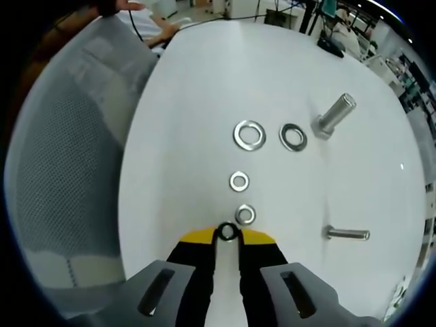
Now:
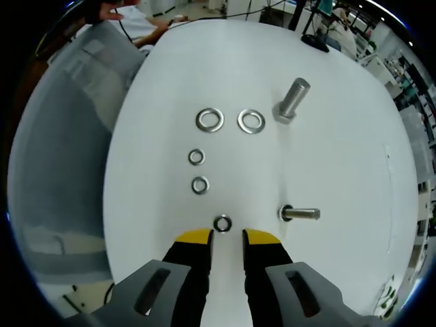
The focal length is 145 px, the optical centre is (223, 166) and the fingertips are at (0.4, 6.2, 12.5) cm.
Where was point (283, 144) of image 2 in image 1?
[324, 161]
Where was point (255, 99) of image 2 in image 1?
[292, 113]
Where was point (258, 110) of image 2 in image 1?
[298, 125]
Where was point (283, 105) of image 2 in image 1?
[324, 121]
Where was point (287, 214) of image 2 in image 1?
[331, 235]
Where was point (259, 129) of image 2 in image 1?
[301, 145]
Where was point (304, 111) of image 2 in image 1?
[340, 126]
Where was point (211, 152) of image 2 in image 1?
[255, 173]
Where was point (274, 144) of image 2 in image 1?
[316, 162]
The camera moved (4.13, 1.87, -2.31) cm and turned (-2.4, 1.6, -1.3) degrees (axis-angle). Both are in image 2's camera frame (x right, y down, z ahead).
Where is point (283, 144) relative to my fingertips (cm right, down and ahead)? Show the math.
Same point in image 1: (324, 161)
Lens distortion: too large to triangulate
Depth ≈ 16.7 cm
Right of the camera ≈ 7.4 cm
Down from the camera ≈ -2.8 cm
From the fingertips = (right, down, depth) - fingertips = (7.4, -2.8, 16.7) - (0.4, 6.2, 12.5) = (7.0, -9.0, 4.2) cm
If I closed now, would that point be between the fingertips? no
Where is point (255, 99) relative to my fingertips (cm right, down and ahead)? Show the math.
Same point in image 1: (292, 113)
Lens distortion: too large to triangulate
Depth ≈ 18.3 cm
Right of the camera ≈ 4.5 cm
Down from the camera ≈ -9.3 cm
From the fingertips = (right, down, depth) - fingertips = (4.5, -9.3, 18.3) - (0.4, 6.2, 12.5) = (4.1, -15.5, 5.8) cm
If I closed now, would that point be between the fingertips? no
